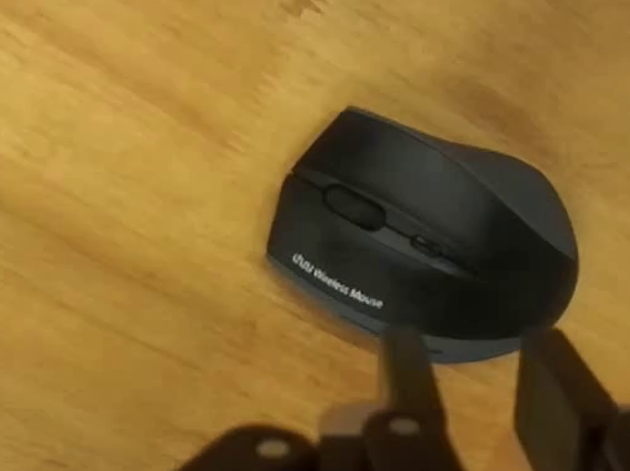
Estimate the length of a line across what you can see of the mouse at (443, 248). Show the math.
Physical size ≈ 9.8 cm
Edges: (279, 197), (574, 290)
Size in the image = √((574 − 279)² + (290 − 197)²) = 309 px
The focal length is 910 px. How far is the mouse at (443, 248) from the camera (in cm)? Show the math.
Distance from the camera = focal length × physical size ÷ size in the image = 910 × 9.8 ÷ 309 = 28.9 cm
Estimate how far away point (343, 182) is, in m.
0.268
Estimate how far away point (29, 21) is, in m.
0.262
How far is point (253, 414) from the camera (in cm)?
30.2
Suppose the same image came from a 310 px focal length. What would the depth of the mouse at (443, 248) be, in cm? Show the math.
Distance from the camera = focal length × physical size ÷ size in the image = 310 × 9.8 ÷ 309 = 9.8 cm
